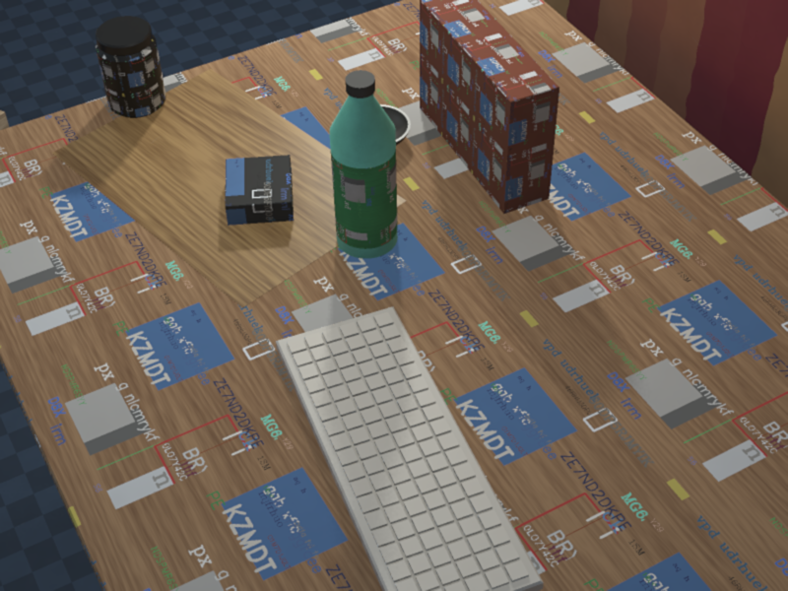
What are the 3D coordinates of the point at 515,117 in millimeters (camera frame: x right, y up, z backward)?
(130, 190, -1338)

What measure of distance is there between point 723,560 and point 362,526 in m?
0.322

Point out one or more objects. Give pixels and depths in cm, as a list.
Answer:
- keyboard (403, 461): 117.5 cm
- bottle (363, 171): 129.7 cm

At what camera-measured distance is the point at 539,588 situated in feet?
3.572

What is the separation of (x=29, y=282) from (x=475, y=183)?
0.519 m

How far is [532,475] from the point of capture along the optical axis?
3.868 feet

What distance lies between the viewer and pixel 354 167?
1.294 meters

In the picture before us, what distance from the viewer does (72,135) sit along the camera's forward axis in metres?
1.549

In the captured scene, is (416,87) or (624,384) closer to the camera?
(624,384)

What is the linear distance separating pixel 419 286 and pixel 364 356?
12.9 centimetres

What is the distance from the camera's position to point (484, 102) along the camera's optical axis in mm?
1384

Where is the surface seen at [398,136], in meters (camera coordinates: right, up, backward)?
(0.005, 0.194, -1.528)

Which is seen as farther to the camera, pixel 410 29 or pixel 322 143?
pixel 410 29

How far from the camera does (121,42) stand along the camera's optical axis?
1.496 m

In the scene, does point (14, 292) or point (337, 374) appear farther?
point (14, 292)

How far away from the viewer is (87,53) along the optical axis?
2.942 meters

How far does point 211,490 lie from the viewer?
1173 millimetres

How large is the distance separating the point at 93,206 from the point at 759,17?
0.805m
